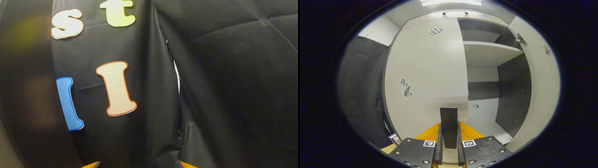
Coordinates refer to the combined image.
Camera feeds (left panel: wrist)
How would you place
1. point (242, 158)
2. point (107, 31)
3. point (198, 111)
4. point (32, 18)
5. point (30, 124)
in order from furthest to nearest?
point (107, 31) > point (198, 111) > point (242, 158) > point (32, 18) > point (30, 124)

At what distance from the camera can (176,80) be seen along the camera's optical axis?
83.0cm

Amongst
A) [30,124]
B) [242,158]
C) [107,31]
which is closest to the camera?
[30,124]

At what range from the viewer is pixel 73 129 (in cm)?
66.3

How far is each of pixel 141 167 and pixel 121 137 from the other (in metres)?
0.293

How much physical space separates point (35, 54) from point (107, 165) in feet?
2.613

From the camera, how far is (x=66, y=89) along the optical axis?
26.42 inches

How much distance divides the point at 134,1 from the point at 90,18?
0.325m

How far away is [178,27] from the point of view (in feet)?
2.207

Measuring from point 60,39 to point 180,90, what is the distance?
774mm

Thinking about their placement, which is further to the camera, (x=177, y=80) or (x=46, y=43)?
(x=177, y=80)

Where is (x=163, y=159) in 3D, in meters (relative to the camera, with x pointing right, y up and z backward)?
(0.102, -0.546, -0.823)

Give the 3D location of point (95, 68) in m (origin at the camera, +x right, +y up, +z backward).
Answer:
(-0.290, 0.101, -0.761)

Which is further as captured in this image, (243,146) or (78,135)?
(78,135)

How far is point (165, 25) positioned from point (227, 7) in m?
0.451

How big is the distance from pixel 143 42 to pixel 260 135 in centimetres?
78.7

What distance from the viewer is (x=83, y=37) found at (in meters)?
0.753

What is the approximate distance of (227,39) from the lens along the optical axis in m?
0.414

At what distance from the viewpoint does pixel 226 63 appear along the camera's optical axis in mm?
452

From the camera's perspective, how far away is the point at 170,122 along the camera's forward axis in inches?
32.57

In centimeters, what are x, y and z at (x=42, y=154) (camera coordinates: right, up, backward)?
(-27.0, -19.5, -25.8)

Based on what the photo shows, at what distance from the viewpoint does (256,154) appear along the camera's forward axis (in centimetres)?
34.4

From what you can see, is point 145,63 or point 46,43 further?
point 145,63
